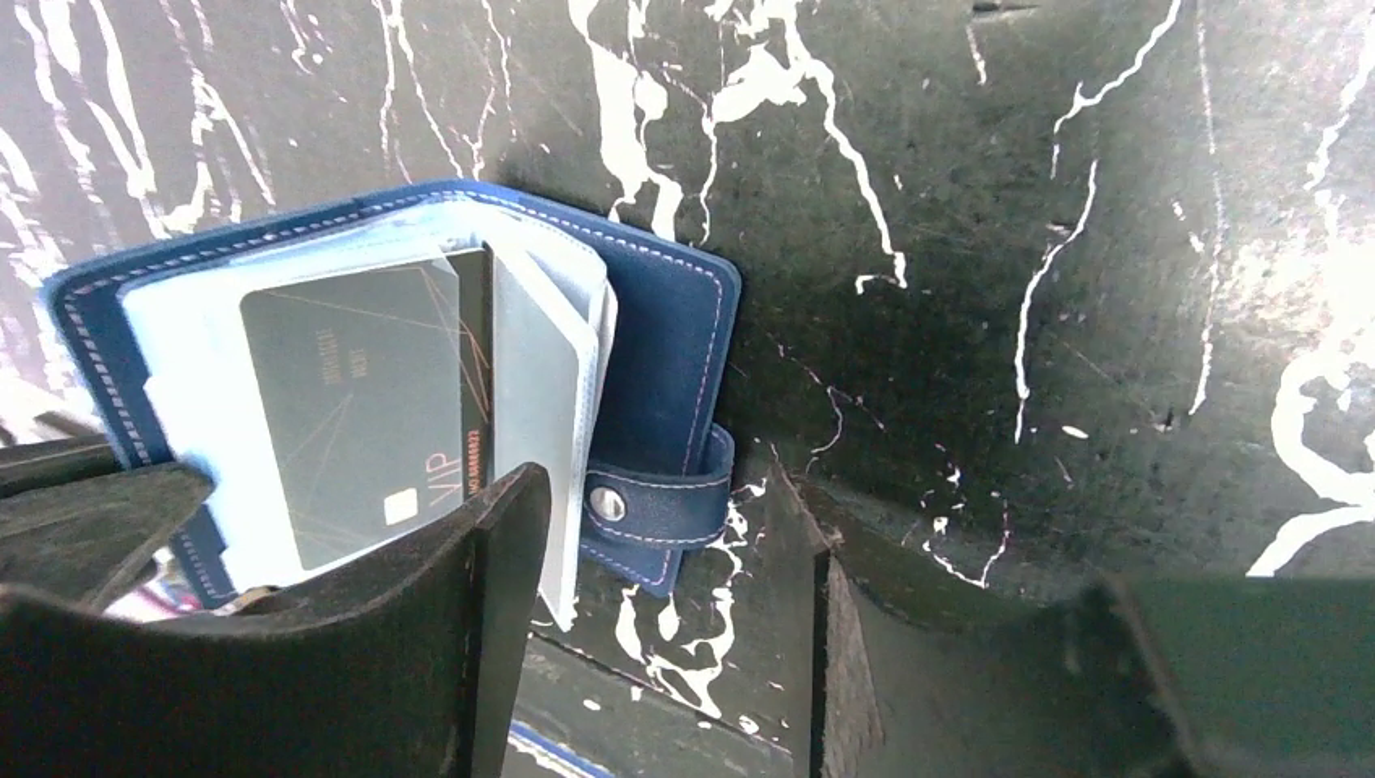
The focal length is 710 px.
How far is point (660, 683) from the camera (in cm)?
23.4
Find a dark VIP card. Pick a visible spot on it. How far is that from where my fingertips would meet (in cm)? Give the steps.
Where the fingertips would meet: pixel (651, 479), depth ≈ 14.9 cm
Dark VIP card: pixel (370, 341), depth ≈ 15.5 cm
Forward = object depth − fingertip depth = 15.5 − 14.9 = 0.6 cm
Right of the fingertips ≈ -6.3 cm
Down from the fingertips ≈ -3.0 cm
Total distance = √(forward² + right² + down²) = √(0.6² + (-6.3)² + (-3.0)²) = 7.0 cm
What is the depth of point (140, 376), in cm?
13.8
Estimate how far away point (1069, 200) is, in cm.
11.8
